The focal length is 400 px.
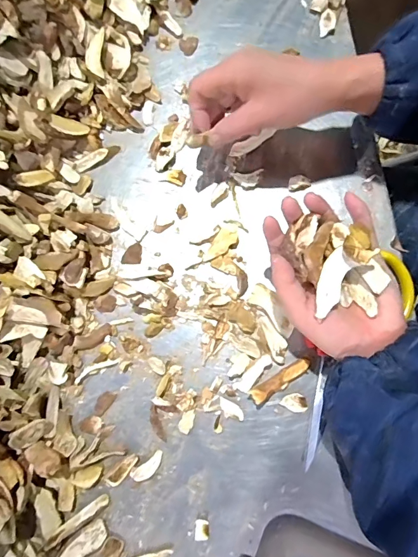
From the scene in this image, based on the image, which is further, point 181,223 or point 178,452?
point 181,223

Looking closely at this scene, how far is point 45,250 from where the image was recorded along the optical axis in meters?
0.37

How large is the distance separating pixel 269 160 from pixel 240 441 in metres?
0.27

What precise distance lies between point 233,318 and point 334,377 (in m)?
0.11

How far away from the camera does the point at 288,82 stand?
1.017 feet

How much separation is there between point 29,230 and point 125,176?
11.0 centimetres

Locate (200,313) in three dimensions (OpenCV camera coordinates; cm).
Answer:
(-0.8, 3.3, 37.6)

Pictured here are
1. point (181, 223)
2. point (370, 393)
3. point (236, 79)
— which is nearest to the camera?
point (370, 393)

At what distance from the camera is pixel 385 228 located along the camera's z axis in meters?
0.38

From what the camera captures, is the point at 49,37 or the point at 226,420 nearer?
the point at 226,420

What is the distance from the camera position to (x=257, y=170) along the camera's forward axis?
0.40 m

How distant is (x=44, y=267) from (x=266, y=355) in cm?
22.0

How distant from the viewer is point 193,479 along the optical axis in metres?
0.35

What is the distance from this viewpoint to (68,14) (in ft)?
1.33

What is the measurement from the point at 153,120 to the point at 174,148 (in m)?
0.04

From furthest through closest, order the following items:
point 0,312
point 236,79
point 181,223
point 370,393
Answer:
point 181,223 → point 0,312 → point 236,79 → point 370,393

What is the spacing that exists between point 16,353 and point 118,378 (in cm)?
9.7

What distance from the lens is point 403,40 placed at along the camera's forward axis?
0.30 m

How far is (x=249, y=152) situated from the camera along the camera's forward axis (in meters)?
0.40

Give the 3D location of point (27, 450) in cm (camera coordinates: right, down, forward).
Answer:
(-15.4, 14.6, 33.8)

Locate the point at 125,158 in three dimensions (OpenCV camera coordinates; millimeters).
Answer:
(-88, -127, 421)

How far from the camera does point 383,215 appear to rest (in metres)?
0.38

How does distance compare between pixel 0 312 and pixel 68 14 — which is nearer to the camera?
pixel 0 312
